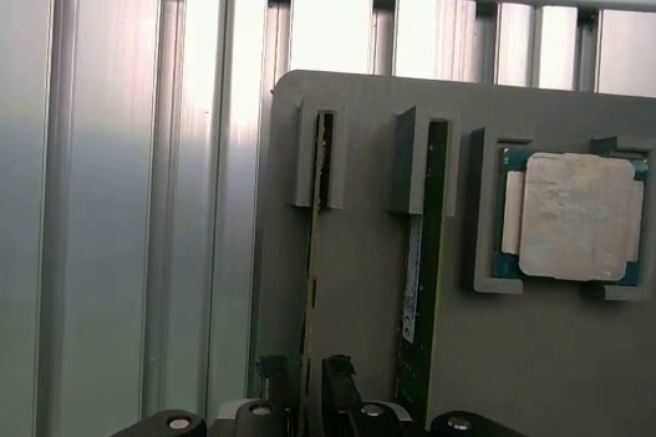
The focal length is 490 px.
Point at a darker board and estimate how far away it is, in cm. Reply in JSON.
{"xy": [415, 274], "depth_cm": 16.6}
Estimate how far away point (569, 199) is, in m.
0.166
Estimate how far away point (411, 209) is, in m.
0.159
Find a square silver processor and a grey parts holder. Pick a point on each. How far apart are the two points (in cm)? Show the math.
Square silver processor: at (576, 214), depth: about 16.7 cm
Grey parts holder: at (362, 274), depth: about 17.8 cm
Offset across the image: about 7.5 cm
Depth offset = 17.8 - 16.7 = 1.1 cm
Distance = sqrt(offset across the image^2 + depth offset^2) = sqrt(7.5^2 + 1.1^2) = 7.6 cm
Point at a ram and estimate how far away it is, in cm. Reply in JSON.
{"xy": [310, 262], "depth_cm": 16.0}
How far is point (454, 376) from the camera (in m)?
0.179
